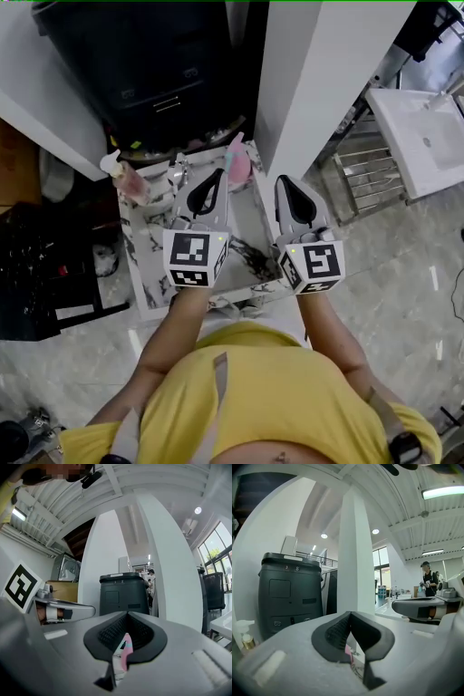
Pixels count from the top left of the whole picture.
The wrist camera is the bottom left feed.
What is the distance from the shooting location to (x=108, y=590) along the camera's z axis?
72.6 cm

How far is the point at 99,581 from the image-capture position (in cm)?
104.4

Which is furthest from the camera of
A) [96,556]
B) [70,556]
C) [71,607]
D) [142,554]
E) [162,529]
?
[142,554]

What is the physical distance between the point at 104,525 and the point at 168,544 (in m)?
1.470

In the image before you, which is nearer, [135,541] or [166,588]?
[166,588]

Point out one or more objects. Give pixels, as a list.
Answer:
- bottle (125, 650)

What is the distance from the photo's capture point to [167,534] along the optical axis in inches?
11.66

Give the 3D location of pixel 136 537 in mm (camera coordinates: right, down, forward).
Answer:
(1596, -3508, 4907)

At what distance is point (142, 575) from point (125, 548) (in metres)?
2.635

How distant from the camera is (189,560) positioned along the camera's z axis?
0.225m

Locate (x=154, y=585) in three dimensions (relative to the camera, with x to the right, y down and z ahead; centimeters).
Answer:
(53.8, 8.2, 85.8)

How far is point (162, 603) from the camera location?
320 millimetres

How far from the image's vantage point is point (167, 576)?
0.878ft

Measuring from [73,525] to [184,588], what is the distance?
2.204 meters

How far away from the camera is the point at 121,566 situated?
1.878m

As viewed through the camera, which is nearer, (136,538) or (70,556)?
(70,556)

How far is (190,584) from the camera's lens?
209 millimetres

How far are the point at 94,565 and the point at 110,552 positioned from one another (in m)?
0.665
